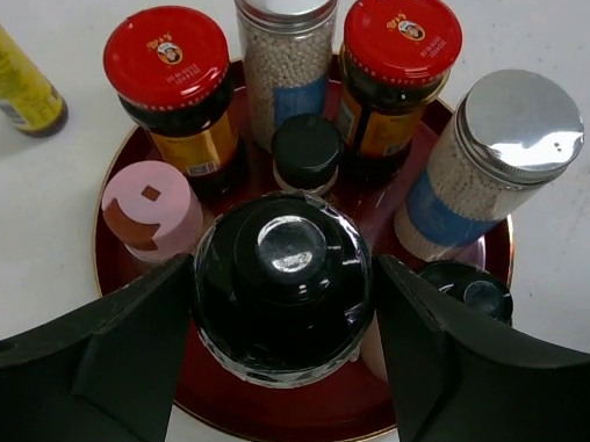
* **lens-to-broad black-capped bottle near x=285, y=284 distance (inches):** 4.7
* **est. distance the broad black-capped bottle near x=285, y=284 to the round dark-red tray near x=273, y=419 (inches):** 8.3
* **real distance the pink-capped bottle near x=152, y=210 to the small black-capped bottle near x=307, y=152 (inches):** 3.5
